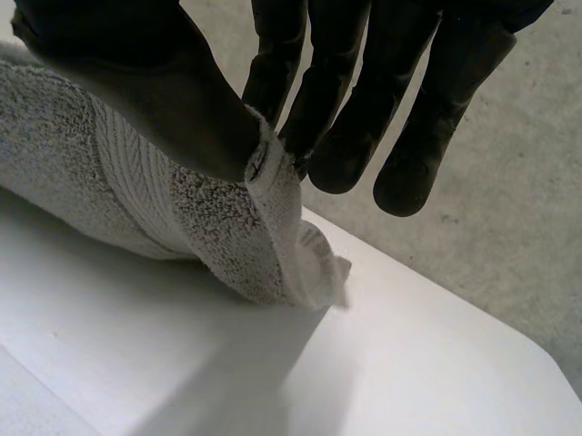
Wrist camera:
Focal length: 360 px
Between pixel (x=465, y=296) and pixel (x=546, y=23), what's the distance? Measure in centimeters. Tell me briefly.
Around 43.7 centimeters.
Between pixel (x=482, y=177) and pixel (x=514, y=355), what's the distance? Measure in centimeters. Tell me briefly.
Around 26.9 centimeters.
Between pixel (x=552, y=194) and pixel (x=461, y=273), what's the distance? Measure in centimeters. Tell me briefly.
Around 18.4 centimeters.
